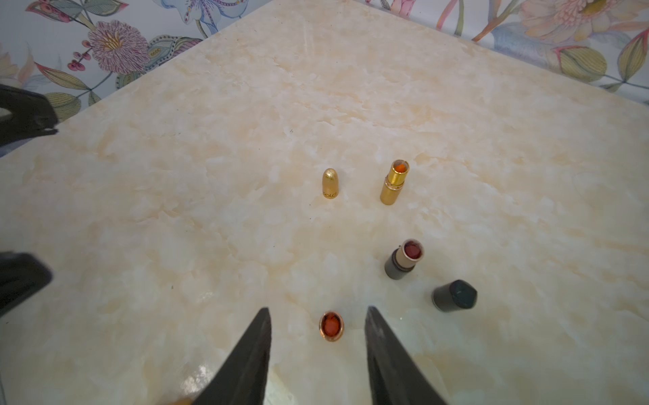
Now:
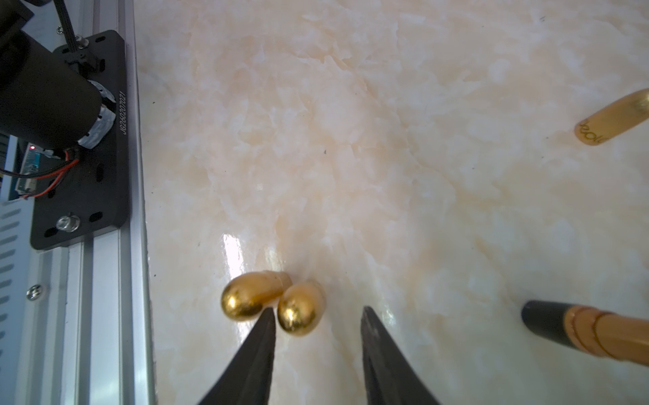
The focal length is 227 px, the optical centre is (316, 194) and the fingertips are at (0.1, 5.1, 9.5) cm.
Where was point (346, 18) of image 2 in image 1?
[169, 177]
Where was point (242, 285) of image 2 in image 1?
out of view
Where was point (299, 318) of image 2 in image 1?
out of view
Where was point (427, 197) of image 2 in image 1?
[249, 283]
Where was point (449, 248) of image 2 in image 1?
[271, 311]
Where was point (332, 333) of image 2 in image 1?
out of view
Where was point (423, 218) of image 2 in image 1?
[250, 299]
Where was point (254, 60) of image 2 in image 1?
[100, 241]
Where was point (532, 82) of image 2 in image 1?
[294, 173]
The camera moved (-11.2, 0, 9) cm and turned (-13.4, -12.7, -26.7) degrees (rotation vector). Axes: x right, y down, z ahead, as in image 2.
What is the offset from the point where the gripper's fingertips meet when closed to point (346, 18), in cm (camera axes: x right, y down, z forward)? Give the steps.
In image 1: (169, 177)
Lens distortion: small
Corrected for the turn = (169, 177) rotated by (13.4, 12.7, 26.7) degrees = (257, 75)
Shift in x = 257 - 346 = -89 px
Pixels from centre = 257 - 316 = -59 px
Depth = (focal length * move right - pixels from centre * move ahead) / shift = (227 * (-11.2) - (-59) * 9) / (-89) = (-2542.4 - (-531)) / (-89) = -2011.4 / (-89) = 22.6 cm
Right of the camera: about 3.0 cm
Down from the camera: about -16.3 cm
Offset = (right, down, depth) - fingertips = (3.0, -16.3, 22.6) - (0.1, 5.1, 9.5) = (2.9, -21.4, 13.1) cm
Is that point where the fingertips would close? no
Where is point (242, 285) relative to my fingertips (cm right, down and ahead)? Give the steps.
In image 1: out of view, so can't triangulate
Estimated depth: about 8.7 cm
Right of the camera: about -2.9 cm
Down from the camera: about 3.3 cm
Offset = (right, down, depth) - fingertips = (-2.9, 3.3, 8.7) - (0.1, 5.1, 9.5) = (-3.0, -1.8, -0.8) cm
Is that point where the fingertips would close? no
